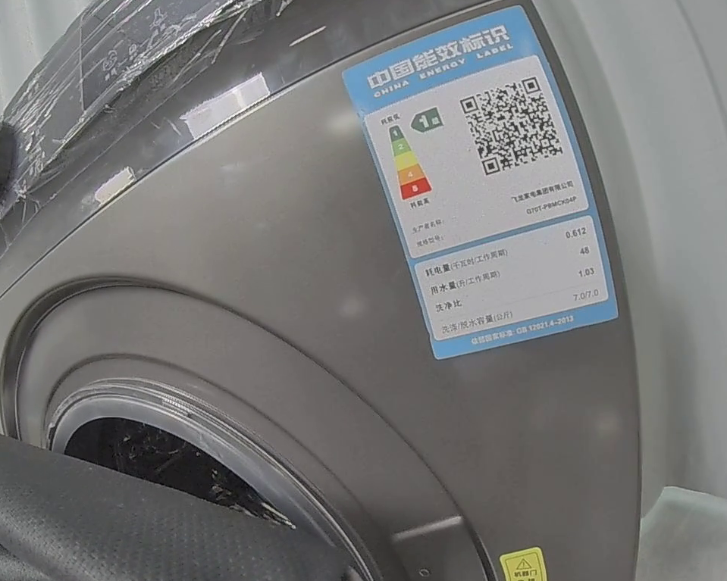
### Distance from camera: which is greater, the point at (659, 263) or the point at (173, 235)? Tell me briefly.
Probably the point at (173, 235).

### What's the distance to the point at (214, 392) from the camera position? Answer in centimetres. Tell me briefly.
Roughly 19.0 cm.

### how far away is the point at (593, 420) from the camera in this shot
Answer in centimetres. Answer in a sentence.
The camera is 13.1 cm from the point at (593, 420).

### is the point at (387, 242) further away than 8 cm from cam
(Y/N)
Y

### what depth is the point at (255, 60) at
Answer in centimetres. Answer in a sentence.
That's 14.0 cm.

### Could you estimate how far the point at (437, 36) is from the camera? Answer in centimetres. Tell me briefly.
12.5 cm.

